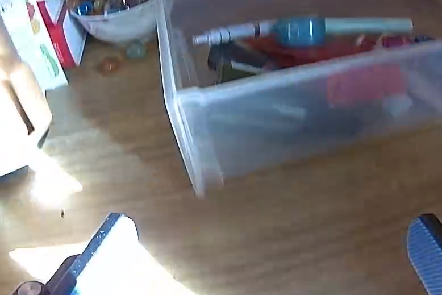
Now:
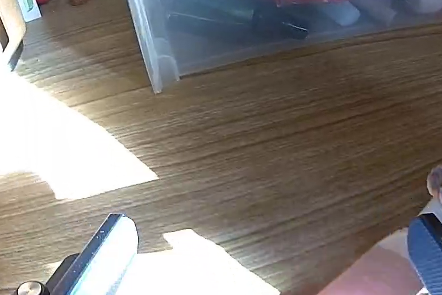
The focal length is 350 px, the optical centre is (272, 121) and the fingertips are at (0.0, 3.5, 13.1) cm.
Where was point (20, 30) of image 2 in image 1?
[45, 120]
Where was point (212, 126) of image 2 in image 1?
[261, 242]
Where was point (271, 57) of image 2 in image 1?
[322, 156]
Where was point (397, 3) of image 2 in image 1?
out of view
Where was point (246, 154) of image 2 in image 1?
[296, 273]
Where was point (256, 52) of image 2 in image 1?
[306, 151]
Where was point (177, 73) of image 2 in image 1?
[222, 179]
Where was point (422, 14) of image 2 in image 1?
out of view
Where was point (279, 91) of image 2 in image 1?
[330, 199]
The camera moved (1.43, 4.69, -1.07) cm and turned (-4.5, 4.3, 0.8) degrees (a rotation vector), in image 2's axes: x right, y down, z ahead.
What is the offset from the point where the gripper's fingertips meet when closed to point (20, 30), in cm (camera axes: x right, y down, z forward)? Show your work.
In image 1: (45, 120)
Lens distortion: too large to triangulate
Estimated depth ~ 17.9 cm
Right of the camera ~ -16.5 cm
Down from the camera ~ -5.9 cm
Offset = (right, down, depth) - fingertips = (-16.5, -5.9, 17.9) - (0.0, 3.5, 13.1) = (-16.5, -9.4, 4.8) cm
Would the fingertips close on that exact spot? no
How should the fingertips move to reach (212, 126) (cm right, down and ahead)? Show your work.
In image 1: (261, 242)
Lens distortion: small
Corrected for the turn = (261, 242) rotated by (4.5, -4.3, -0.8) degrees = (237, 213)
Disparity in y = 213 - 126 = 87 px
Pixels from centre = 213 - 121 = 92 px
Depth = (focal length * move down - pixels from centre * move ahead) / disparity = (350 * 4.69 - 92 * (-1.07)) / 87 = (1641.5 - (-98.44)) / 87 = 1739.94 / 87 = 20.0 cm
Right of the camera = (x - centre x) * depth / focal length = (212 - 272) * 20.0 / 350 = -3.4 cm
Down from the camera = (y - centre y) * depth / focal length = (126 - 121) * 20.0 / 350 = 0.3 cm
Offset = (right, down, depth) - fingertips = (-3.4, 0.3, 20.0) - (0.0, 3.5, 13.1) = (-3.4, -3.2, 6.9) cm
Would the fingertips close on that exact spot? no
